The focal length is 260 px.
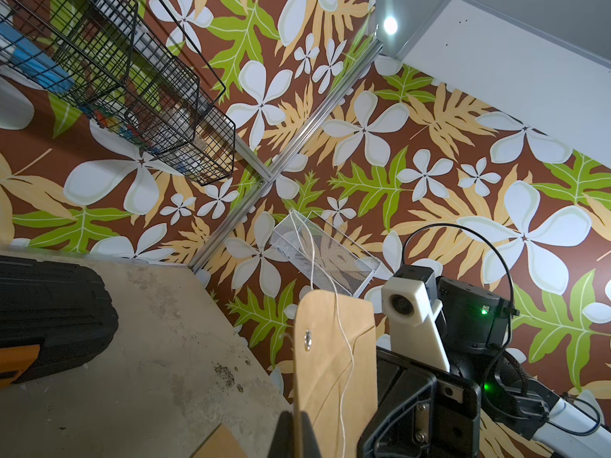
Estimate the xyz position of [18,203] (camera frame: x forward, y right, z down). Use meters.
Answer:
(0.398, -0.462, -0.038)

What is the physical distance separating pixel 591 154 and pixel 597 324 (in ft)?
1.224

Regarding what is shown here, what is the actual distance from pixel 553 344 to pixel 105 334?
86.0 cm

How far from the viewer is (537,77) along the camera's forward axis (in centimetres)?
71.4

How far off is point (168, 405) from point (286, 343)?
385 millimetres

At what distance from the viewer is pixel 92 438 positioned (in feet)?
0.972

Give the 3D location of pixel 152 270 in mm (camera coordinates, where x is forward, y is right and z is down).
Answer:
(636, -386, 97)

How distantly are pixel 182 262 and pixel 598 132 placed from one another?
117.0 cm

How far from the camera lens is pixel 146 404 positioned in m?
0.374

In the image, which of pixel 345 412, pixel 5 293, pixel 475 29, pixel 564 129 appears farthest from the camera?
pixel 475 29

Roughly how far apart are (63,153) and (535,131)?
1030 mm

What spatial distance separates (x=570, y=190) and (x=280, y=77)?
29.40 inches

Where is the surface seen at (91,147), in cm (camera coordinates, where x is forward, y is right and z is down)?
(42.9, -36.8, -13.1)

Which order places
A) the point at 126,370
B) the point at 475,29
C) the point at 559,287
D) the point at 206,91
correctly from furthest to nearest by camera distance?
the point at 475,29 > the point at 559,287 > the point at 206,91 > the point at 126,370

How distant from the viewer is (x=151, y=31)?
0.359 m

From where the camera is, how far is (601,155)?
2.077 feet

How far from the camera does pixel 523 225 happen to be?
64.3 centimetres

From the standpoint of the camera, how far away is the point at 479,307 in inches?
11.02

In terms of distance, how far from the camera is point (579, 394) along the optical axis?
56.1 centimetres

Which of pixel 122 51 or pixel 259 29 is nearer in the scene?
pixel 122 51

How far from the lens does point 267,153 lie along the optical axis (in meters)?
0.793

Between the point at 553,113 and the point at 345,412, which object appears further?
the point at 553,113

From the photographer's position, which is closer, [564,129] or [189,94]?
[189,94]
